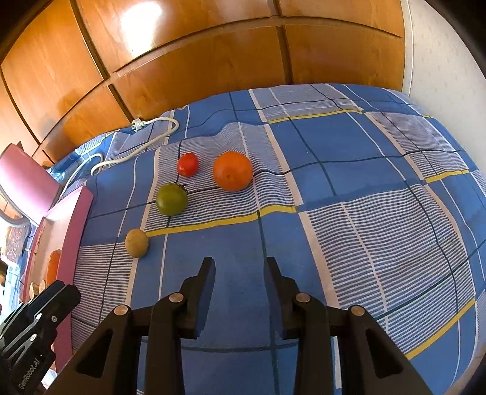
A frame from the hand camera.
**Sweeping the gripper from the image's right edge toward its left edge, which object does it meet first, the tan round fruit located at 135,240 or the orange located at 231,167?
(A) the tan round fruit
(B) the orange**
(B) the orange

**If the orange located at 231,167 were nudged slightly to the right in the image, would the gap between it and the tan round fruit located at 135,240 in the photo shrink?
(A) no
(B) yes**
(A) no

